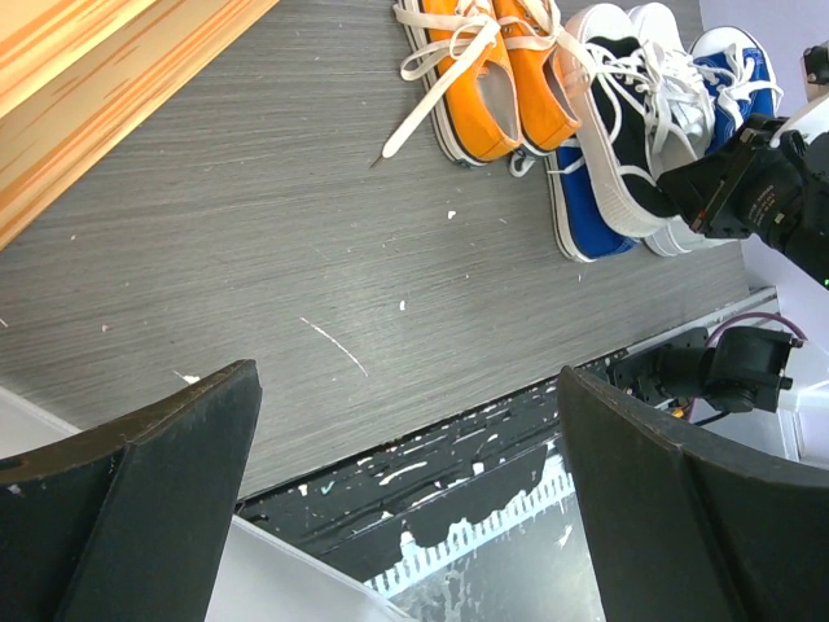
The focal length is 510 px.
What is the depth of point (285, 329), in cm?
41.7
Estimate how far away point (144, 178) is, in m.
0.370
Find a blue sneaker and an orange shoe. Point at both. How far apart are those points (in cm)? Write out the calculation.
Blue sneaker: at (735, 65), depth ≈ 56.3 cm
Orange shoe: at (461, 61), depth ≈ 45.4 cm
Difference in the image plane ≈ 32.2 cm
Depth difference = 56.3 - 45.4 = 10.9 cm
Total distance = sqrt(difference in the image plane^2 + depth difference^2) = sqrt(32.2^2 + 10.9^2) = 34.0 cm
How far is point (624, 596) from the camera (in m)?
0.102
